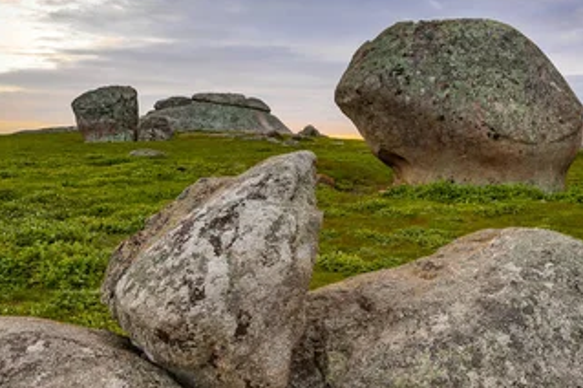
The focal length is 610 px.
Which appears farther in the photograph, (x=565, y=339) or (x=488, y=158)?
(x=488, y=158)

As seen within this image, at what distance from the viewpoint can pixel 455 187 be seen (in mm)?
24251

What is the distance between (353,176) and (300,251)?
28.9 m

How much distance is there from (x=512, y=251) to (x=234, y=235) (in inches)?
136

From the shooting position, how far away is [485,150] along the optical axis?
24.6m

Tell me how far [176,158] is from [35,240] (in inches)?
944

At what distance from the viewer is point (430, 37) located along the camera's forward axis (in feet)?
84.4

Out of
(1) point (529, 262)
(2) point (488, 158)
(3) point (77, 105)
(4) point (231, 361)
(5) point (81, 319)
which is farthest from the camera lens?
(3) point (77, 105)

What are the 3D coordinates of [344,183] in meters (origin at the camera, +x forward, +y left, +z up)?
(32.05, -2.82, 0.50)

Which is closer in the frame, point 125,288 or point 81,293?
point 125,288

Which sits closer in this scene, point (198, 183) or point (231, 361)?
point (231, 361)

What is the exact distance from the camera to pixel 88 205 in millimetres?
24243

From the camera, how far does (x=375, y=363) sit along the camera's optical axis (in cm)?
640

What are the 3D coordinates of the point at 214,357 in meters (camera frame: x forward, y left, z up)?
(5.84, 0.74, -1.59)

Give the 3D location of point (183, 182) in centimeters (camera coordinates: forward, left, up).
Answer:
(3079, 535, 56)

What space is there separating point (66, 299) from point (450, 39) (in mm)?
19015

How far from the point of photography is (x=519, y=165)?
24.8 meters

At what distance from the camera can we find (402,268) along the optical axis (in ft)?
27.8

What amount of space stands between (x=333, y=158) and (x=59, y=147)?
24315mm

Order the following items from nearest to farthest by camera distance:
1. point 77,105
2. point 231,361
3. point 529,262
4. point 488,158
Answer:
1. point 231,361
2. point 529,262
3. point 488,158
4. point 77,105

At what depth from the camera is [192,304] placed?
583 centimetres

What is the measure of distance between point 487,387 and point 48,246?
13.7 m

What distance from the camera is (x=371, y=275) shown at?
27.6 ft
